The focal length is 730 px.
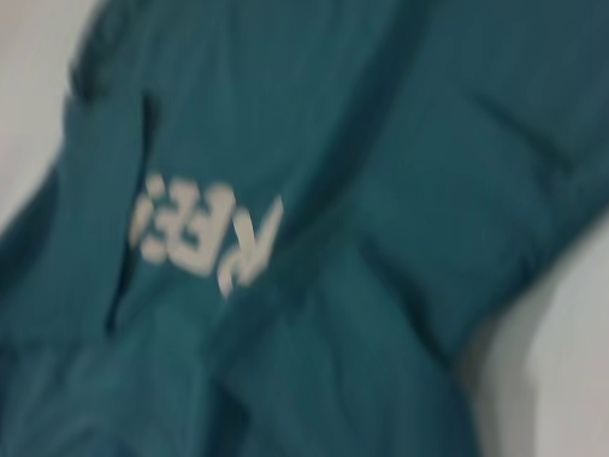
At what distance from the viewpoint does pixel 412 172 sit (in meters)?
0.35

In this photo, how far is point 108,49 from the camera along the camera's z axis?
0.57m

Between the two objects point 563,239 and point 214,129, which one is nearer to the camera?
point 563,239

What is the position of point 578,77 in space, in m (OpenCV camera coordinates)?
(0.114, -0.063, 0.310)

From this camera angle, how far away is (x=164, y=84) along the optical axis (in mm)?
517

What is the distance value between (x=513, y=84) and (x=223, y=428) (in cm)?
21.3

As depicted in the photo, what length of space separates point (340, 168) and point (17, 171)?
1.212ft

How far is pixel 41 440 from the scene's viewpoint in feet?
1.51

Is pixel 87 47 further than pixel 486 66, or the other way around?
pixel 87 47

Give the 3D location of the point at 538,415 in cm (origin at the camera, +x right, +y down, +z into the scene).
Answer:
(8.9, 7.2, 28.3)

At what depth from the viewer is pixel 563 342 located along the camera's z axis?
286 millimetres

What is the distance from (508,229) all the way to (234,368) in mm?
146

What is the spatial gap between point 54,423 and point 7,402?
0.05 meters

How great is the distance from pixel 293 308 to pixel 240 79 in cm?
17.7

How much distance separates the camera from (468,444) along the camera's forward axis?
28.3 cm

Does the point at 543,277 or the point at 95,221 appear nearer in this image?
the point at 543,277

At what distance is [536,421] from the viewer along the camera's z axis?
0.927ft

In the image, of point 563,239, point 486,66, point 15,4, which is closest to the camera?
point 563,239

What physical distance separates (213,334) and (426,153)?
137 millimetres

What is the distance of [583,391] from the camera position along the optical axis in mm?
275

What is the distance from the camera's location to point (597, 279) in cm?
28.5

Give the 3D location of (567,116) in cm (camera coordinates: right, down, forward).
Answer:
(10.9, -4.7, 30.7)

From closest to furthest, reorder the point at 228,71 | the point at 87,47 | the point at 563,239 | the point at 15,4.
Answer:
the point at 563,239
the point at 228,71
the point at 87,47
the point at 15,4
